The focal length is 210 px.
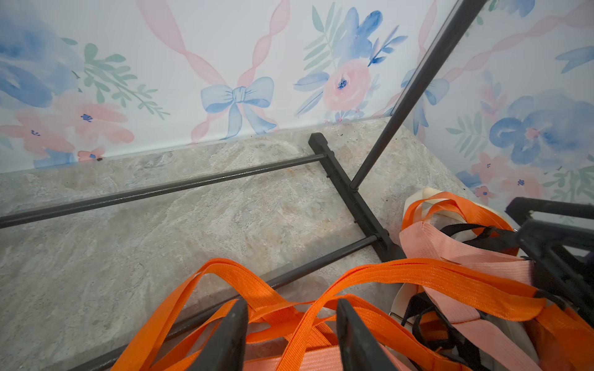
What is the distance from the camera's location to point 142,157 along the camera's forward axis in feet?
1.185

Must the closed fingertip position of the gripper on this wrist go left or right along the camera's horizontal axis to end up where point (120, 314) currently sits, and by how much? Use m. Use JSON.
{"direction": "left", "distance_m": 0.197}

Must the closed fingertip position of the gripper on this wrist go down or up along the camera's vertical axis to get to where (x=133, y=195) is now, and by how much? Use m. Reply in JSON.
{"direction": "up", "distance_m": 0.041}

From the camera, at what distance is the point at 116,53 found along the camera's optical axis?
27.9 cm

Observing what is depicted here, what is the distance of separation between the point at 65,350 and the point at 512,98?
81.7cm

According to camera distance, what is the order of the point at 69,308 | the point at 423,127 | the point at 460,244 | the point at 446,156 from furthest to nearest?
the point at 423,127 → the point at 446,156 → the point at 460,244 → the point at 69,308

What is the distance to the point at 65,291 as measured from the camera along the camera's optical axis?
23.8 centimetres

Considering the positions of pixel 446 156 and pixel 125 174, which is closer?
pixel 125 174

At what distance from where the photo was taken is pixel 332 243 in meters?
0.345

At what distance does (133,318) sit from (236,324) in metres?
0.246

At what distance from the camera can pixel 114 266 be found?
26.1 centimetres

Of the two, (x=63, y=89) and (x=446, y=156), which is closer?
(x=63, y=89)

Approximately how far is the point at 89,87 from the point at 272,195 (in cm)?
29.9

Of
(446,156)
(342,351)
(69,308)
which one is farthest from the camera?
(446,156)

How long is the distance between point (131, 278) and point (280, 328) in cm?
19.3

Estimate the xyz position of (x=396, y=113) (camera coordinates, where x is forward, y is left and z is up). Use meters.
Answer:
(0.280, -0.140, 0.096)

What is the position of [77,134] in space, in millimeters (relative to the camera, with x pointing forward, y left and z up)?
(323, 335, 81)

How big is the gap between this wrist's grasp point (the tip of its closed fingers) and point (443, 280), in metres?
0.201

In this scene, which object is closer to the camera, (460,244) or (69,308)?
(69,308)

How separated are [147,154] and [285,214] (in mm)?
263

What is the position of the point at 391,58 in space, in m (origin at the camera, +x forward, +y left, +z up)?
(0.507, -0.242, 0.299)

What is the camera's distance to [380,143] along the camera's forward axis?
0.313 m

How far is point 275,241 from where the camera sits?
12.84 inches

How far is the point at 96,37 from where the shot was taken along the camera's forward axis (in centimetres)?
26.0

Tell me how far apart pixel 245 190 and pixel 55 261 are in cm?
24.8

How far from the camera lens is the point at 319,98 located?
0.498 m

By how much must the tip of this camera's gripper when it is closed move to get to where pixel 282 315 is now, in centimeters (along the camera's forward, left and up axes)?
(14.3, 1.2, -8.5)
